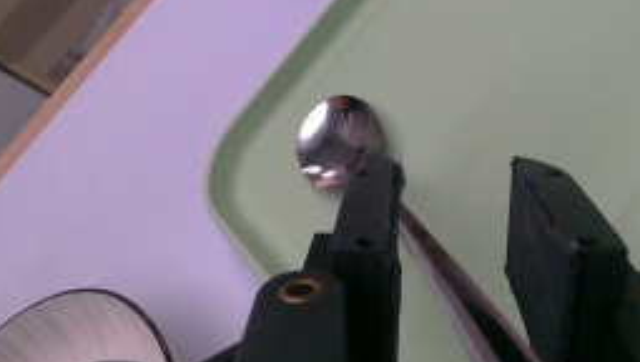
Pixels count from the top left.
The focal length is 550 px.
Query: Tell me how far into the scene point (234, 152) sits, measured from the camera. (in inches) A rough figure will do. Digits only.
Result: 10
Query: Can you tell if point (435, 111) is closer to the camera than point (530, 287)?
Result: no
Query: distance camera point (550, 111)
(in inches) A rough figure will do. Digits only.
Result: 6
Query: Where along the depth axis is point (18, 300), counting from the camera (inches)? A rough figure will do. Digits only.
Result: 12
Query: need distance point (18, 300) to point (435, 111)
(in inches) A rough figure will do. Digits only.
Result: 10
